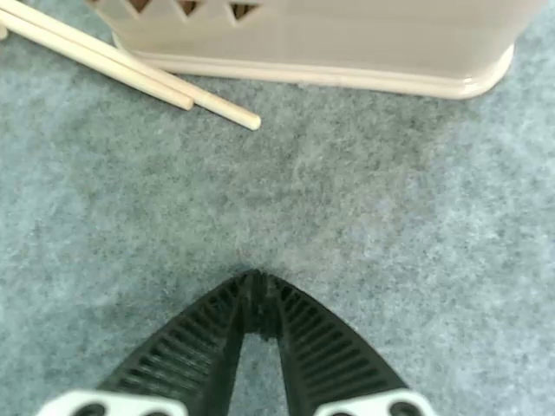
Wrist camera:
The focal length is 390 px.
| the point at 473,42 depth from viewpoint | 130 mm |
| depth reading for the point at 393,344 | 142 mm |
| Euclidean distance the point at 276,204 to the point at 421,33 | 77 mm |
| the point at 186,247 or the point at 421,33 farther away | the point at 186,247 |
| camera depth of the point at 356,72 | 156 mm |
| depth of the point at 362,48 | 143 mm |
| lens-to-point at 276,204 distance | 155 mm |
| range the point at 356,72 to the point at 473,42 | 42 mm |
